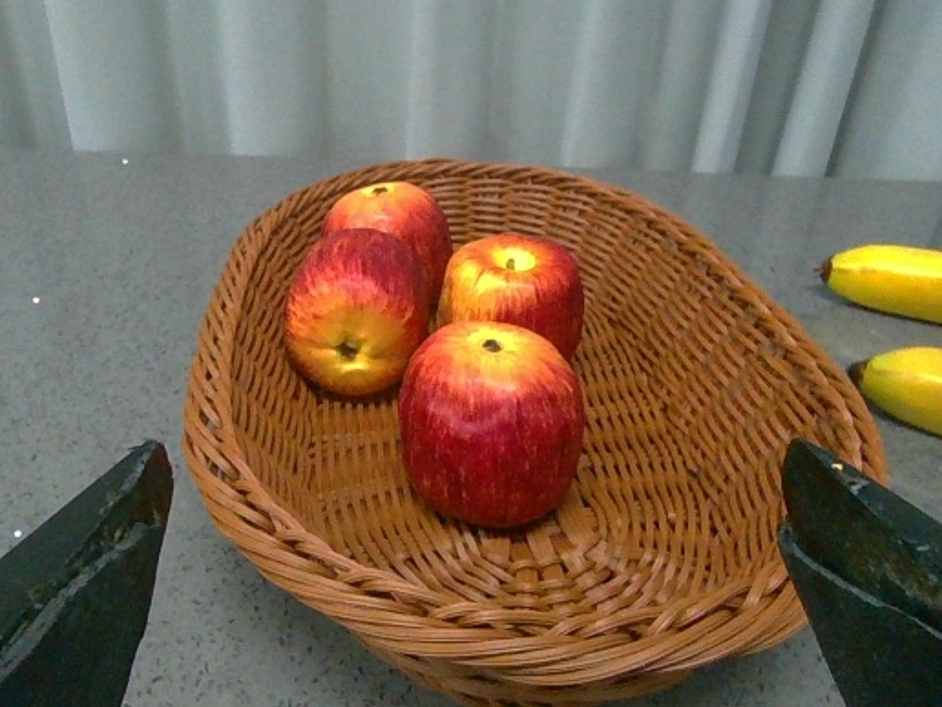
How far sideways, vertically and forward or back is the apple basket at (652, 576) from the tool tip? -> 78 mm to the right, 136 mm down, 89 mm forward
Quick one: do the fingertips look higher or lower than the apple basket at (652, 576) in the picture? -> higher
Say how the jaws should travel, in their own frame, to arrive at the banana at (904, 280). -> 287 mm to the right, 132 mm down, 293 mm forward
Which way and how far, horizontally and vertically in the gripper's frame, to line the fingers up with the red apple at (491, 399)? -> 22 mm to the right, 82 mm down
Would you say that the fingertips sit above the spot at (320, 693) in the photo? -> yes
